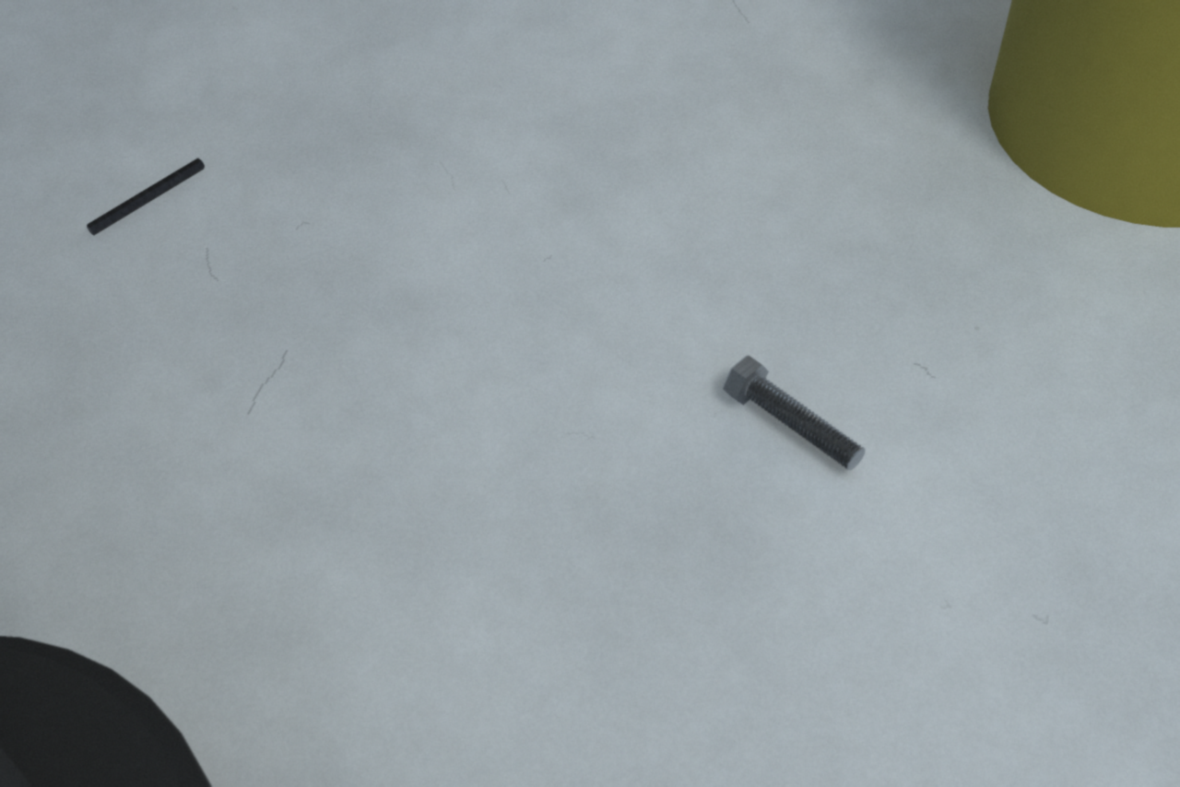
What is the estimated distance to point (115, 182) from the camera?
1.189 feet

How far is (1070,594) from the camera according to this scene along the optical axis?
28.1 cm

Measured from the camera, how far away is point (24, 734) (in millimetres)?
229

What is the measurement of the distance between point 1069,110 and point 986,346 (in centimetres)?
6.2

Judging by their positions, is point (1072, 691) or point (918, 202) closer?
point (1072, 691)

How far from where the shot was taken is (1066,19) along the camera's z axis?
0.321m

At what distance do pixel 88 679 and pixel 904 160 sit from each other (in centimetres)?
23.2

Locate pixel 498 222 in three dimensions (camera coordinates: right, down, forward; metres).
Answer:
(-0.023, -0.042, 0.350)

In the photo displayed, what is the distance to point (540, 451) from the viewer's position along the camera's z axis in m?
0.306

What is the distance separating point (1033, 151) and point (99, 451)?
0.763ft

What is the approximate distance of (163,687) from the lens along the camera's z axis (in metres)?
0.273

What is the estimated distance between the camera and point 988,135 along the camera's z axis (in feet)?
1.201

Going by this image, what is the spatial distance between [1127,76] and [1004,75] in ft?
0.140

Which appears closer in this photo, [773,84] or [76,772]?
[76,772]

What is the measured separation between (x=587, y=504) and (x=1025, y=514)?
0.298 ft

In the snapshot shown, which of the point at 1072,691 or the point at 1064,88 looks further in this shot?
the point at 1064,88

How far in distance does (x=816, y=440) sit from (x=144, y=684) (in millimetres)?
144

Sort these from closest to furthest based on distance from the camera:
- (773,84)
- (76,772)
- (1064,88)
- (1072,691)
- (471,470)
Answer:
(76,772) < (1072,691) < (471,470) < (1064,88) < (773,84)

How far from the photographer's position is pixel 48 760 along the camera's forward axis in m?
0.226

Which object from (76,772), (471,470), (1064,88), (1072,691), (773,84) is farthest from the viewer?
(773,84)

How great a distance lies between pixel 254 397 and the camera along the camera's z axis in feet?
1.040

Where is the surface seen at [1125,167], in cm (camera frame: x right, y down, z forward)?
(12.6, -5.3, 33.4)

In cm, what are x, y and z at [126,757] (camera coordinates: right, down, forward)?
(-7.4, 5.8, 22.6)
